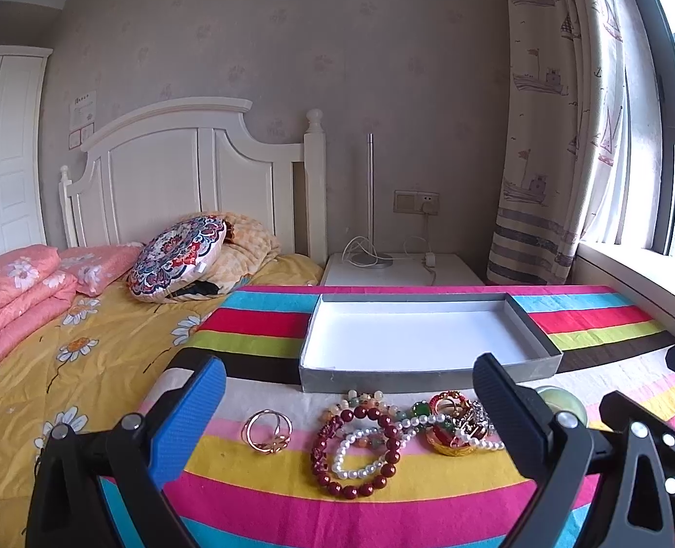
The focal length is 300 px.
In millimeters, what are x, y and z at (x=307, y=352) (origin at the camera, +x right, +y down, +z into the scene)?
(-32, 83, 309)

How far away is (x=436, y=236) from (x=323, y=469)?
1086 millimetres

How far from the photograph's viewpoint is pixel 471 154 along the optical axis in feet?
3.374

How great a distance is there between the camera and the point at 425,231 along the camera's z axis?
3.775 feet

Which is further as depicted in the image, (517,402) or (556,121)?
(556,121)

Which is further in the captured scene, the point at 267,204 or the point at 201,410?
the point at 267,204

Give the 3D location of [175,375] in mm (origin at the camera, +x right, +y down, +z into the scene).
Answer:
(-194, 120, 306)

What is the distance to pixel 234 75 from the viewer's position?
3.198 ft

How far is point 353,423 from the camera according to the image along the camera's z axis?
0.820 feet

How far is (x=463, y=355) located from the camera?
0.329 m

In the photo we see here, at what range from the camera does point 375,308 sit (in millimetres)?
430

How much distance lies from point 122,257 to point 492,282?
1443 millimetres

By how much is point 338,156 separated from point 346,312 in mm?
814

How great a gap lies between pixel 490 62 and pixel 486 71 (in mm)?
52

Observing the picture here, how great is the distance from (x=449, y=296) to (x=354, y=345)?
167mm

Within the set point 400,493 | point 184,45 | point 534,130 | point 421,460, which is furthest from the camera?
point 184,45

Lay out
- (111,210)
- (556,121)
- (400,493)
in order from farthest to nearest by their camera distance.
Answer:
(111,210) → (556,121) → (400,493)

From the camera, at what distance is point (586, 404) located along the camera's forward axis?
0.218m

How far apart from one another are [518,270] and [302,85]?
1.016 metres

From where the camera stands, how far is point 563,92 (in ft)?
1.915

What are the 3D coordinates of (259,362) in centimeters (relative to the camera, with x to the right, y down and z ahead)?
(-9.3, 10.4, 33.8)

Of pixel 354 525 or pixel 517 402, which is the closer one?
pixel 517 402

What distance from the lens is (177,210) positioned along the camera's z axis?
1.147m
